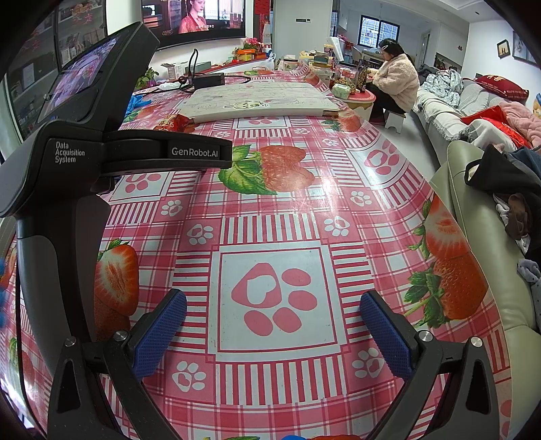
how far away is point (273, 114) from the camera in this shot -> ~25.2 cm
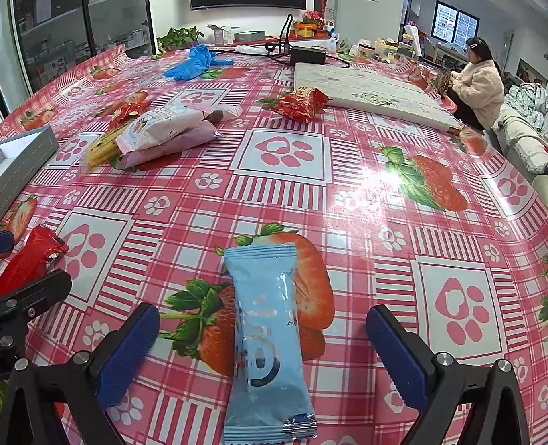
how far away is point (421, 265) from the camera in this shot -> ~12.7 cm
